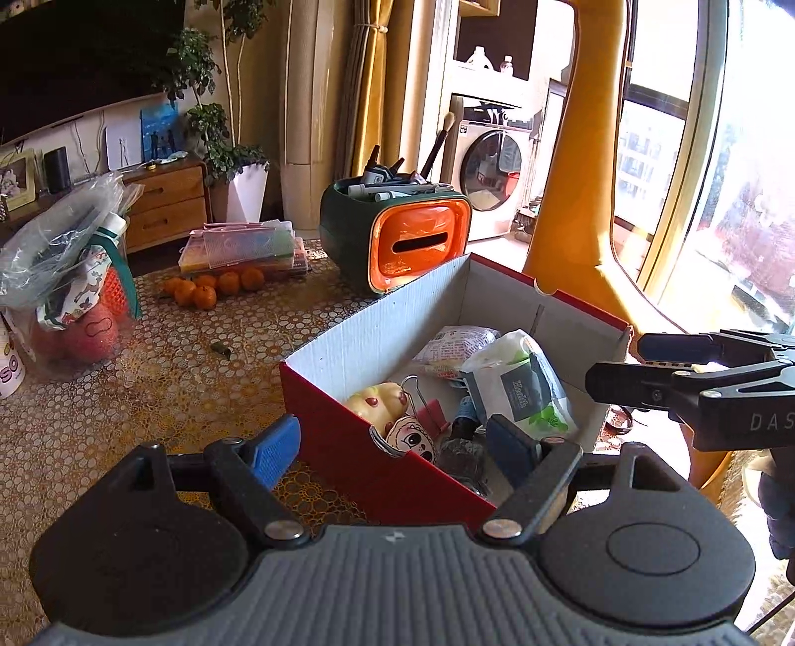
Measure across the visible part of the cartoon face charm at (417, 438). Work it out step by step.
Actual span ~ 3.9 cm
Edge pixels: (390, 429), (434, 444)
Span in pixels = sqrt((434 - 390)**2 + (444 - 429)**2) = 46 px
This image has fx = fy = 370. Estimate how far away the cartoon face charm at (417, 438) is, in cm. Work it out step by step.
Distance from the camera = focal length * actual span / span in pixels = 370 * 3.9 / 46 = 31.4 cm
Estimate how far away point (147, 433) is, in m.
0.309
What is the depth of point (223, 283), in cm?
50.5
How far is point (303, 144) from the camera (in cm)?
154.2
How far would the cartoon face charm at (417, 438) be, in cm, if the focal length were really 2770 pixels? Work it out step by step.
Distance from the camera = focal length * actual span / span in pixels = 2770 * 3.9 / 46 = 234.8 cm
